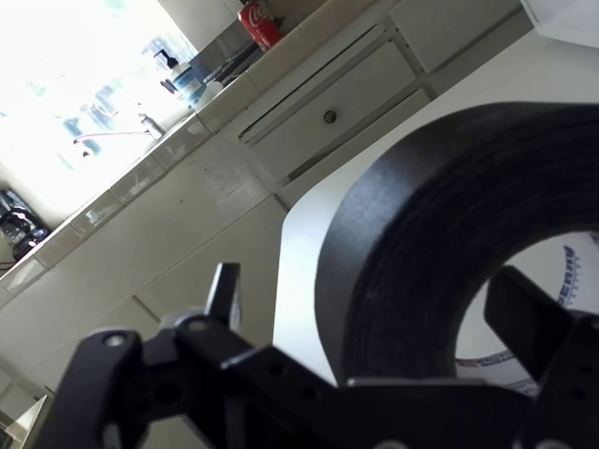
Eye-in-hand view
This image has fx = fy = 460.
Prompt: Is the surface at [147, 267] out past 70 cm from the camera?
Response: Yes.

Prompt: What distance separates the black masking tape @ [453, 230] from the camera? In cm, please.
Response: 13.6 cm.

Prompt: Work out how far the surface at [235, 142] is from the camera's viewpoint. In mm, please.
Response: 1116 mm.

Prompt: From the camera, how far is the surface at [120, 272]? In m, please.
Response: 1.251 m.

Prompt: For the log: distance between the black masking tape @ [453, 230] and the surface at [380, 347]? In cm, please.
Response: 4.1 cm.

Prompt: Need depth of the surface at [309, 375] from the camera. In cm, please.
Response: 8.9 cm.

